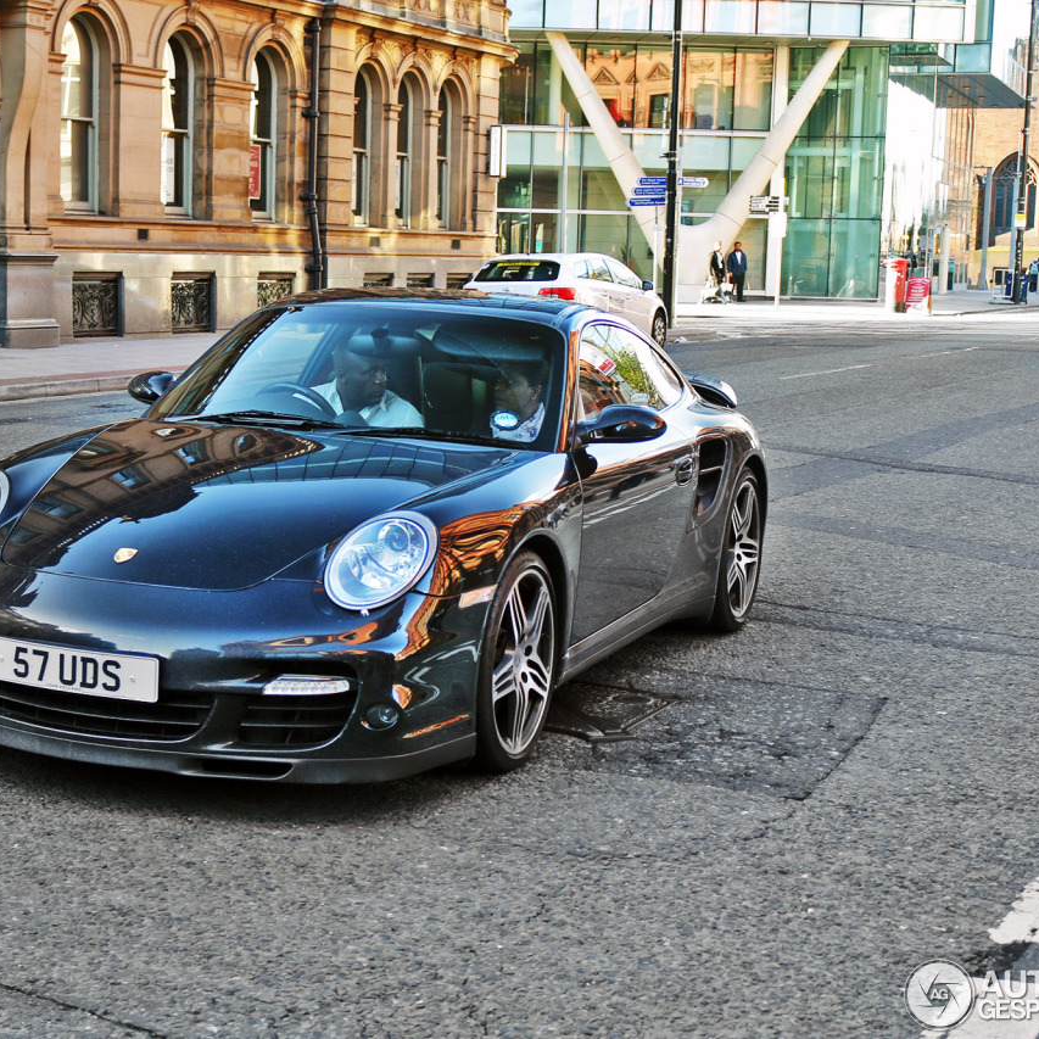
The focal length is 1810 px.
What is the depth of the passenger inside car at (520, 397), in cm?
577.7
